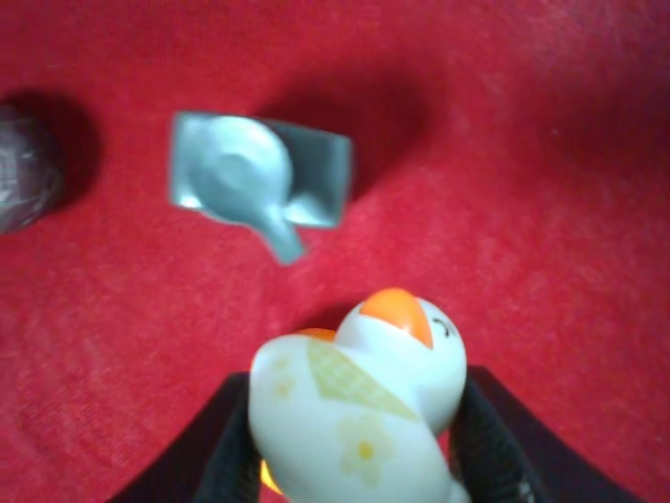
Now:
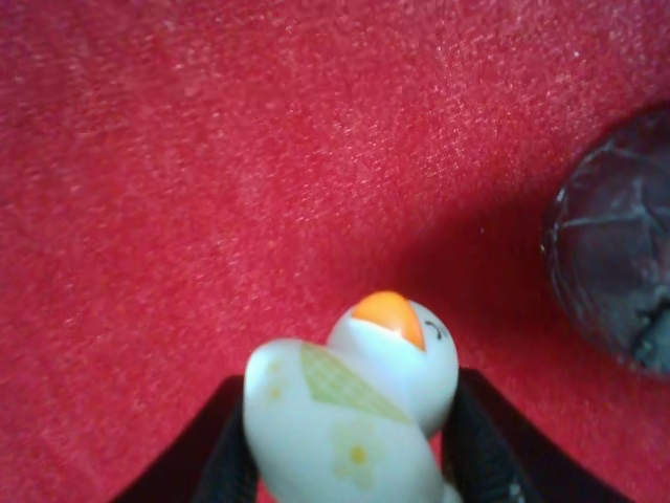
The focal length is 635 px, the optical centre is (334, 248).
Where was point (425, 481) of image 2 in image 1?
moved
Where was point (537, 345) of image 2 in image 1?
[18, 251]
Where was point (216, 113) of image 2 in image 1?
out of view
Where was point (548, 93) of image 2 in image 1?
out of view
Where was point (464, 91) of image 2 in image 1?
out of view
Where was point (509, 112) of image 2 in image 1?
out of view
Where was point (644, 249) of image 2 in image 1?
out of view
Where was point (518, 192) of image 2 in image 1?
out of view
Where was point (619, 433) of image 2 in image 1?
[88, 282]
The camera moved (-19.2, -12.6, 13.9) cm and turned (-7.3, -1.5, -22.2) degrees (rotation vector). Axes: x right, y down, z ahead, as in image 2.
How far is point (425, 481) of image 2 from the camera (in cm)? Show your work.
In image 1: it moved, so can't triangulate
Depth by eye ≈ 9.1 cm
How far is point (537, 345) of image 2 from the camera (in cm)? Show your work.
In image 1: (18, 251)
Lens distortion: small
Corrected for the turn = (18, 251) rotated by (7.3, 1.5, 22.2) degrees = (70, 54)
Parallax in x = 70 - 537 = -467 px
Pixels from centre = 70 - 334 = -264 px
Depth = (focal length × move right - pixels from centre × move ahead) / parallax = (635 × (-19.2) - (-264) × 13.9) / (-467) = (-12192 - (-3669.6)) / (-467) = -8522.4 / (-467) = 18.2 cm
